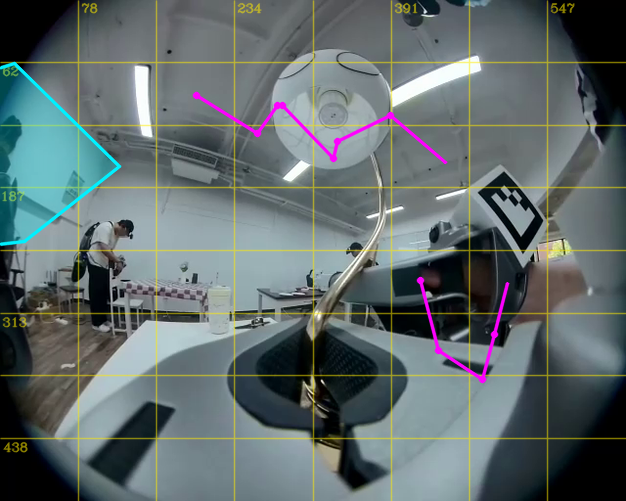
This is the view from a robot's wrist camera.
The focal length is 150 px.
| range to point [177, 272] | 7.6 feet |
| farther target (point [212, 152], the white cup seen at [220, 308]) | Point [212, 152] |
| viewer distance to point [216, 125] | 6.1 feet |
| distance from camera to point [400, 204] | 16.1 feet |
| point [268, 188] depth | 11.7 feet |
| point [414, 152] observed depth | 9.1 feet |
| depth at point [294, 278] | 13.4 feet |
